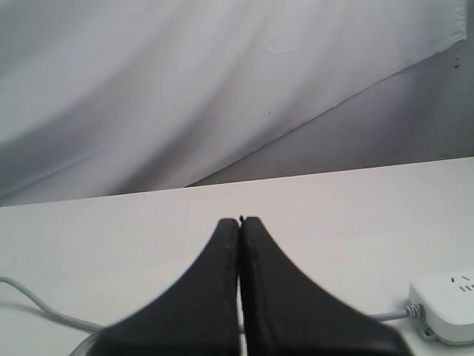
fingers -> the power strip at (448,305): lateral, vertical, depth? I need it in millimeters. Right 193 mm, down 171 mm, forward 169 mm
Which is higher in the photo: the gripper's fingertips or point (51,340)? The gripper's fingertips
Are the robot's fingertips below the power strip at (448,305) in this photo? No
